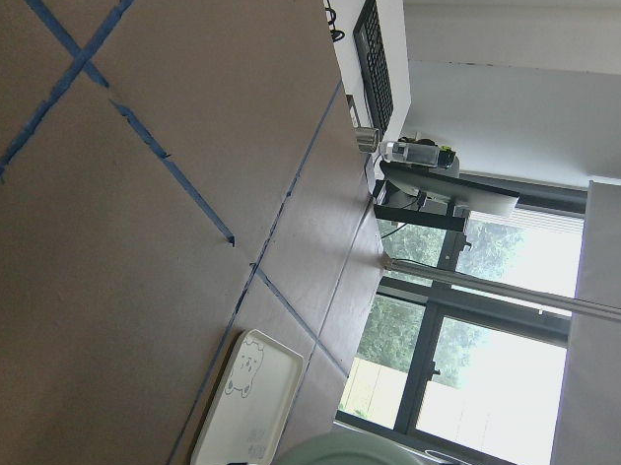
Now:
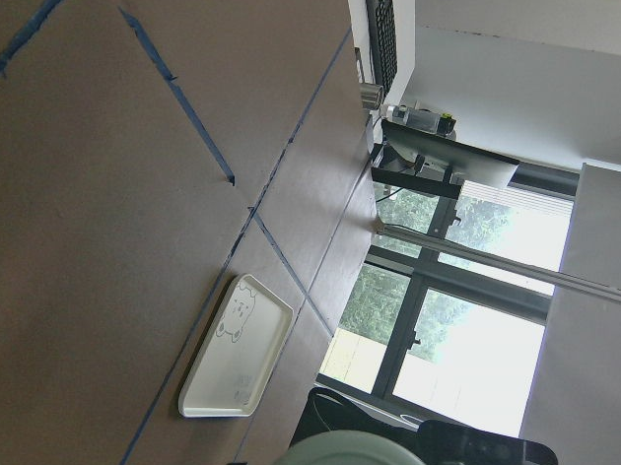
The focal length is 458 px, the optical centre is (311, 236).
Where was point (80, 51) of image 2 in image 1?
[74, 146]
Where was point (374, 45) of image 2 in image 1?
[367, 88]
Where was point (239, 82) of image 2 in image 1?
[232, 148]
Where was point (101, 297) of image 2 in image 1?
[105, 372]
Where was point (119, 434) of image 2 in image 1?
out of view
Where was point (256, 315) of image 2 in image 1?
[266, 368]
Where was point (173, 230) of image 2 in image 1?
[176, 297]
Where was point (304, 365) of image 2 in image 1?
[319, 411]
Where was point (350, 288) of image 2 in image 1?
[362, 325]
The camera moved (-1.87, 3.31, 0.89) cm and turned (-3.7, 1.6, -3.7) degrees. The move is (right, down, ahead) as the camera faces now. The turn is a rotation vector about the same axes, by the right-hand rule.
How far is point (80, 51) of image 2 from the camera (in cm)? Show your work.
In image 1: (74, 146)
Lens distortion: small
Corrected for the turn = (74, 146) rotated by (3.7, -1.6, 3.7) degrees = (61, 97)
Disparity in y = 97 - 51 = 46 px
Pixels from centre = 97 - 236 = -139 px
Depth = (focal length * move down - pixels from centre * move ahead) / disparity = (458 * 3.31 - (-139) * 0.89) / 46 = (1515.98 - (-123.71)) / 46 = 1639.69 / 46 = 35.6 cm
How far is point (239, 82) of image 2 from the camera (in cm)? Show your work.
In image 1: (232, 148)
Lens distortion: small
Corrected for the turn = (232, 148) rotated by (3.7, -1.6, 3.7) degrees = (224, 111)
Disparity in y = 111 - 82 = 29 px
Pixels from centre = 111 - 236 = -125 px
Depth = (focal length * move down - pixels from centre * move ahead) / disparity = (458 * 3.31 - (-125) * 0.89) / 29 = (1515.98 - (-111.25)) / 29 = 1627.23 / 29 = 56.1 cm
